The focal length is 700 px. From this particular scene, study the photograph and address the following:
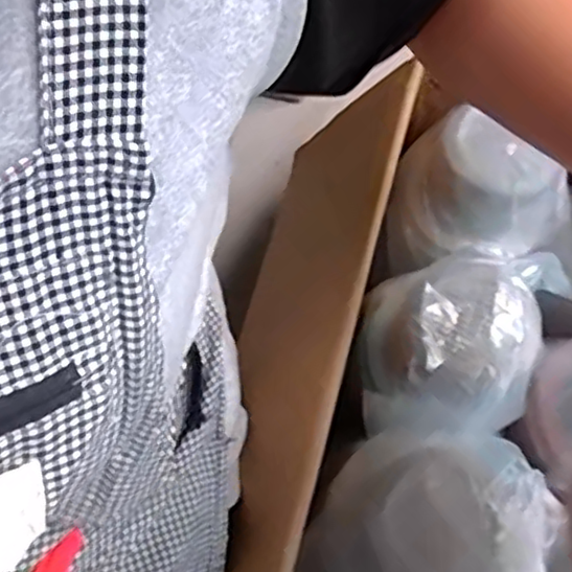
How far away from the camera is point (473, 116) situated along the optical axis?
21.33 inches

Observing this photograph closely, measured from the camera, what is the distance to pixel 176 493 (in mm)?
408

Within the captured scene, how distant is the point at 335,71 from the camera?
1.079 feet

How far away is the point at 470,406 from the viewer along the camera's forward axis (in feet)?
1.571

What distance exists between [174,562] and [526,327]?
10.74 inches

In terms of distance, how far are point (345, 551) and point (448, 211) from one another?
0.277 m

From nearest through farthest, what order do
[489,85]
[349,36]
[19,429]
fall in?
[19,429] → [349,36] → [489,85]

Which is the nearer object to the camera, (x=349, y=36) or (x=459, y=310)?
(x=349, y=36)

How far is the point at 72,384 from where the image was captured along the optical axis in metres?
0.219

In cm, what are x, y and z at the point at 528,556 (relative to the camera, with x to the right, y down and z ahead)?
(14.0, 15.6, 42.3)

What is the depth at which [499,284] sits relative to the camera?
495mm

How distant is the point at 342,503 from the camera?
1.626 ft

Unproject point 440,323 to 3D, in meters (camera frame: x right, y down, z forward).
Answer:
(0.108, 0.026, 0.498)

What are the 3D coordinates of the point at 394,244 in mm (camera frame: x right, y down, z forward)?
(100, -39, 649)

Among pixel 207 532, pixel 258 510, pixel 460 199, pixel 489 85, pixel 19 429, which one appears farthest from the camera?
pixel 460 199

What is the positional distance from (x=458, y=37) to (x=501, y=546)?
0.292m

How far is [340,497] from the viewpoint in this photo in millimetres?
496

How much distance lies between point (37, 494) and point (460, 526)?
28.6 cm

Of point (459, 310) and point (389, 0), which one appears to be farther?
point (459, 310)

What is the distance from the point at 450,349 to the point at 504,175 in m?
0.137

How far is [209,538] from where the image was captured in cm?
43.6

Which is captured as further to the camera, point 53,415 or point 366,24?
point 366,24

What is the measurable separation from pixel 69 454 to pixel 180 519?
20.1 centimetres
